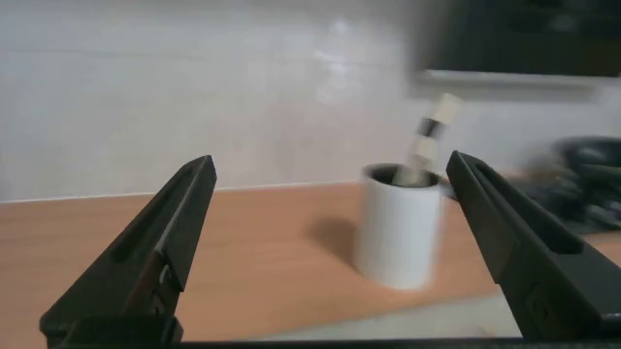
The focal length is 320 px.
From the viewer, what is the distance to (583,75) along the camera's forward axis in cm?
108.8

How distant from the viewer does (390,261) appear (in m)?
0.535

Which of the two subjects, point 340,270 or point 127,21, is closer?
point 340,270

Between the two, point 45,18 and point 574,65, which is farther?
point 574,65

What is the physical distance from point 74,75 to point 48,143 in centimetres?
19.5

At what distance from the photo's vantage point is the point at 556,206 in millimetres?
907

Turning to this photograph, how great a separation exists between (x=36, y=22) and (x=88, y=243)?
0.530 metres

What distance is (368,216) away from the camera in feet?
1.792

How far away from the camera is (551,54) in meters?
1.007

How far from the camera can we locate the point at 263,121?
3.072 feet

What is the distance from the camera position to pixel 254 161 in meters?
0.971

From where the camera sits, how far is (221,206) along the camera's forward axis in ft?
2.777

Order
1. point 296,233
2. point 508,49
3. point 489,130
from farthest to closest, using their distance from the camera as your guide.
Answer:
point 489,130
point 508,49
point 296,233

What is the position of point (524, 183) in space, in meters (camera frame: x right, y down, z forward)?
(0.742, 0.019, 1.081)

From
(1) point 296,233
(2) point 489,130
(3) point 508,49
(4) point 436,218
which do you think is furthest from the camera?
(2) point 489,130

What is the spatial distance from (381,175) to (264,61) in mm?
517

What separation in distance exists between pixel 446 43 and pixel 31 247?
3.671 ft

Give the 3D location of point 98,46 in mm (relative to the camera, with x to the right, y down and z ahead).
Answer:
(-518, -325, 766)

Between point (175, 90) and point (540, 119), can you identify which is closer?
point (175, 90)

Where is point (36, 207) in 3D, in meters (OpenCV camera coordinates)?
(-0.703, 0.076, 0.802)

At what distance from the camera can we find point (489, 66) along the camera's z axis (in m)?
0.974

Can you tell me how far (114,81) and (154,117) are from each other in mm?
125

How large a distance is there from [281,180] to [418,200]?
59.5 cm
